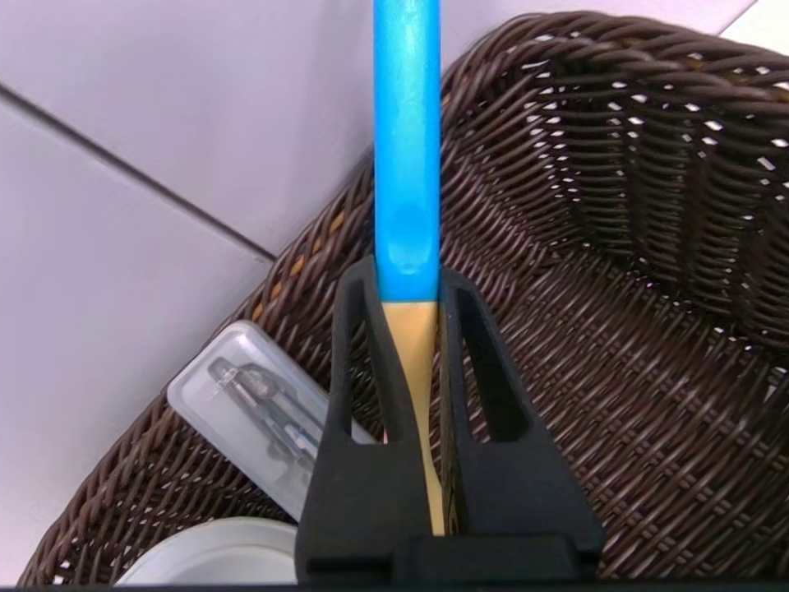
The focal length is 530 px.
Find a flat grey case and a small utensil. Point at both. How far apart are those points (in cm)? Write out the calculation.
Flat grey case: pixel (248, 399), depth ≈ 17.2 cm
Small utensil: pixel (406, 140), depth ≈ 11.8 cm
Gap across the image ≈ 8.3 cm
Depth gap = 17.2 - 11.8 = 5.4 cm
Straight-line distance = sqrt(gap across the image^2 + depth gap^2) = sqrt(8.3^2 + 5.4^2) = 9.9 cm
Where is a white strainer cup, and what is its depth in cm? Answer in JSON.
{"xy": [214, 559], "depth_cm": 20.4}
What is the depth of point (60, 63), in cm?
11.8
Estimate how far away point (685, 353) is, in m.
0.204
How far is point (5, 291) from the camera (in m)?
0.150
